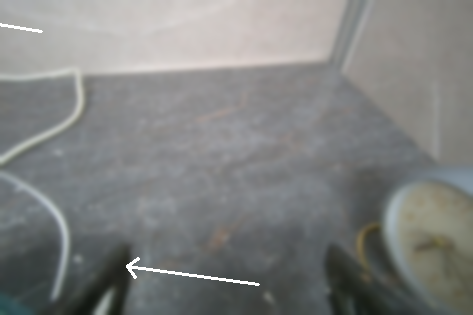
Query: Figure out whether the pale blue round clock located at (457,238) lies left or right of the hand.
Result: Right
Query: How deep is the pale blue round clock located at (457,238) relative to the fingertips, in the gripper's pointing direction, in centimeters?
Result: 1.9 cm
